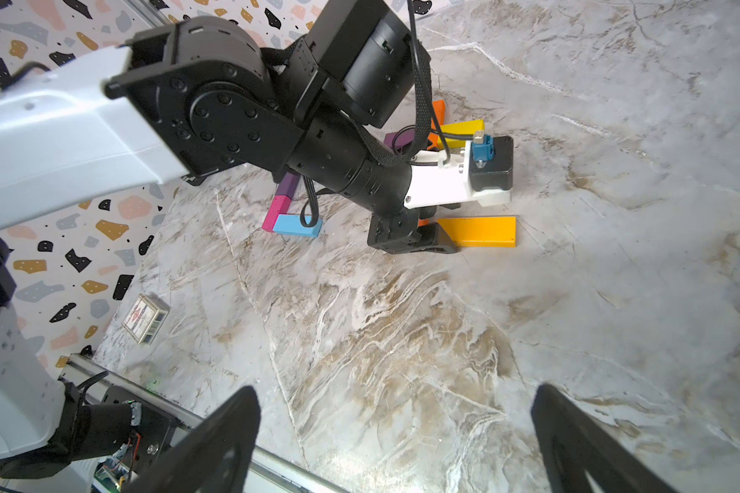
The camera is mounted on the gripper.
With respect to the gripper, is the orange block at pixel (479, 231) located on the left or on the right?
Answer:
Right
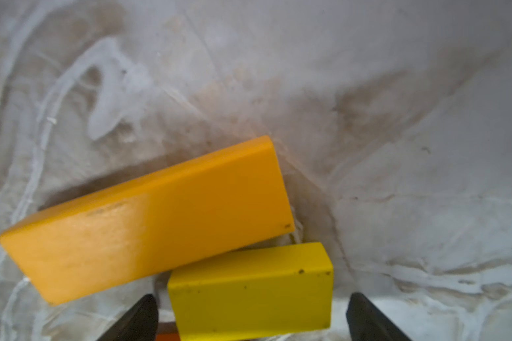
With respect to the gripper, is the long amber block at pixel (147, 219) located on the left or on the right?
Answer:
Left
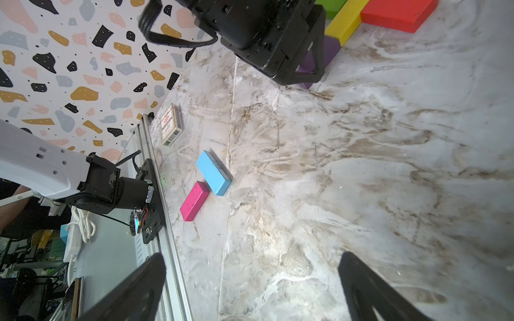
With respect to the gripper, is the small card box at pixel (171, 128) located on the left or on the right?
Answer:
Left
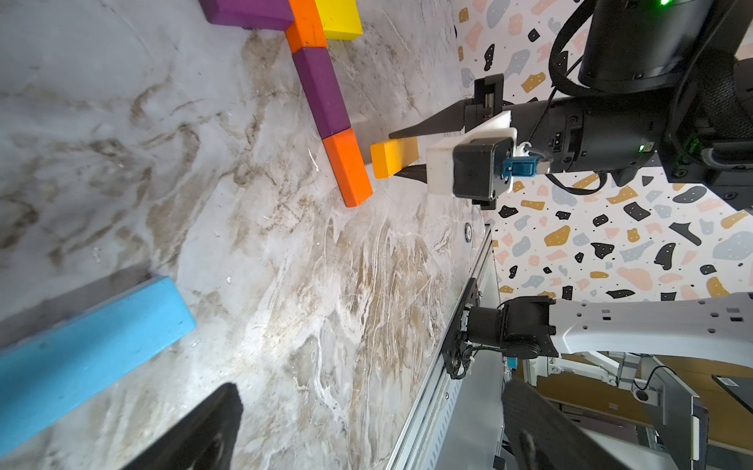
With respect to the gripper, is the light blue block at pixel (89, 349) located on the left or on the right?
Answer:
Left
